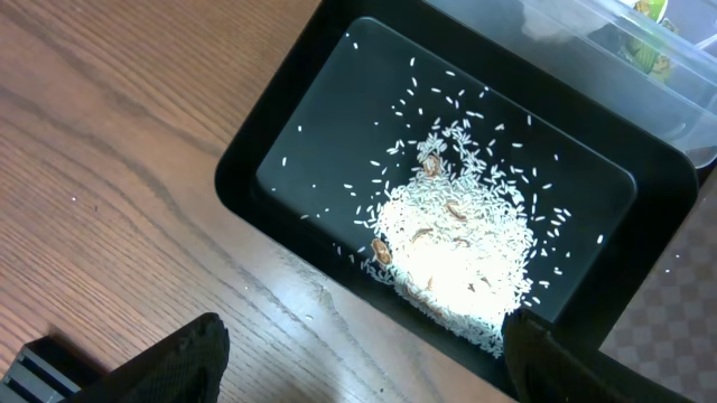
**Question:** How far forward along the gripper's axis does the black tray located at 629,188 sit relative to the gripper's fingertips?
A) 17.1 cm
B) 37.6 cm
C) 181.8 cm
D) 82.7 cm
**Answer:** A

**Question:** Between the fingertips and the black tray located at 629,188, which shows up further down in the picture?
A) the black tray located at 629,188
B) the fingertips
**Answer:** B

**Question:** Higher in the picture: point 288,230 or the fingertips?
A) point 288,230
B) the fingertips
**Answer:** A

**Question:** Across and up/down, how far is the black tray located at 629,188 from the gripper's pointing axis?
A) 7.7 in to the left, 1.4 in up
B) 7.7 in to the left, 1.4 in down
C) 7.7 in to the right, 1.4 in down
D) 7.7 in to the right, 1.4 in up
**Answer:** C

